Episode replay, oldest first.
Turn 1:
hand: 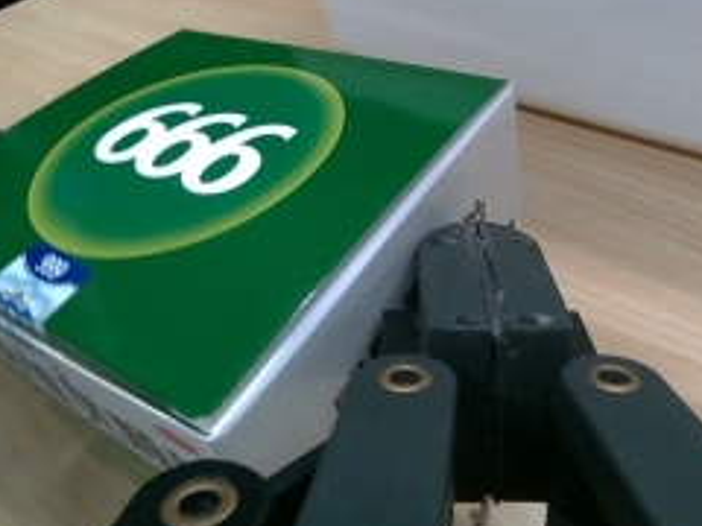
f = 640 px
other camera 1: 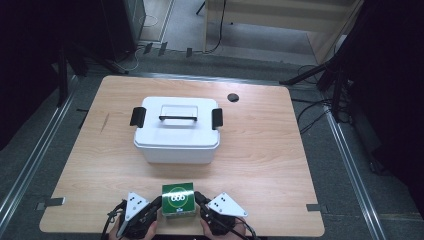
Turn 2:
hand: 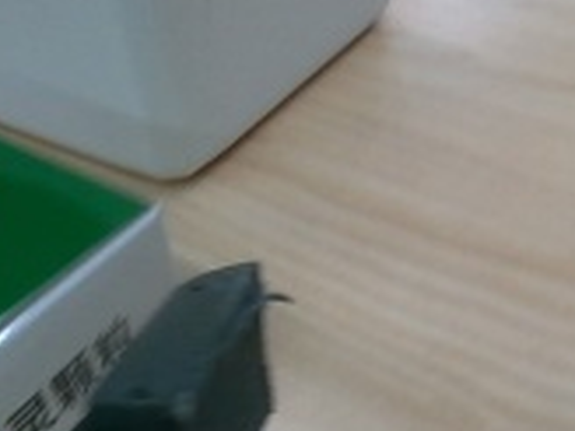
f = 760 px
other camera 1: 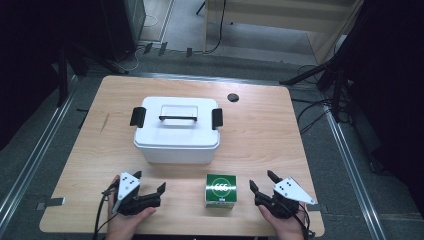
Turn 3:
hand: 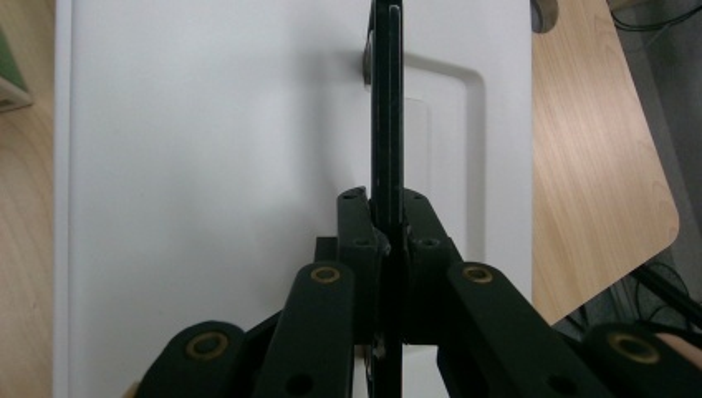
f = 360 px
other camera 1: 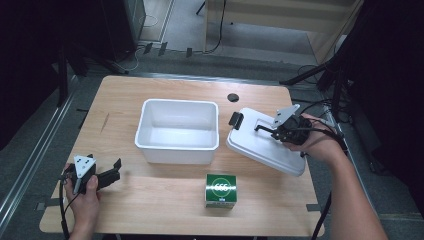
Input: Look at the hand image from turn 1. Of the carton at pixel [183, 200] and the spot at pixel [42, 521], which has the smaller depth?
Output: the carton at pixel [183, 200]
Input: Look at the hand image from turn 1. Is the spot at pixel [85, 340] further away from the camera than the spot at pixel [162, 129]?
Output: nope
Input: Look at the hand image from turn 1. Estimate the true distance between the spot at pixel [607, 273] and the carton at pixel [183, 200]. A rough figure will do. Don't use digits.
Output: eleven centimetres
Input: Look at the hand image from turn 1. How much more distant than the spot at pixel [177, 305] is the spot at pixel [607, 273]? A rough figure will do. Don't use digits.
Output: seven centimetres
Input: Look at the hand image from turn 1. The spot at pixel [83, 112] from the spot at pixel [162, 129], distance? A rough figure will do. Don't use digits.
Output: three centimetres
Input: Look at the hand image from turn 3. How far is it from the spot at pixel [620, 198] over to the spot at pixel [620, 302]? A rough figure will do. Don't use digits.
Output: one hundred fourteen centimetres
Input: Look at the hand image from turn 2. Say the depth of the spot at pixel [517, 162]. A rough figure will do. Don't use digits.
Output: twenty-six centimetres
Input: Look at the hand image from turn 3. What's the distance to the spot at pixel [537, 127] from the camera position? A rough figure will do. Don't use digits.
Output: thirty centimetres
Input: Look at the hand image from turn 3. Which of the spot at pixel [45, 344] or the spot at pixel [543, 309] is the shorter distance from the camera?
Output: the spot at pixel [45, 344]
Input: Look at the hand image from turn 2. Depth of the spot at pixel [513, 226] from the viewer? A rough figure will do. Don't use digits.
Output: twenty-four centimetres
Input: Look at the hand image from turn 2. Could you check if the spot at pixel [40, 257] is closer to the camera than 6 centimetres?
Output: nope
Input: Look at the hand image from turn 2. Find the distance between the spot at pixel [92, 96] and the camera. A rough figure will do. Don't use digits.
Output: twenty-five centimetres
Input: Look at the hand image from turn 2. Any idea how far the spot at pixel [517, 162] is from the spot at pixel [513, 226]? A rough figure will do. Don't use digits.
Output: three centimetres
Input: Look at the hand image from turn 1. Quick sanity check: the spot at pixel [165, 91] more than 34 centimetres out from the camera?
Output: nope
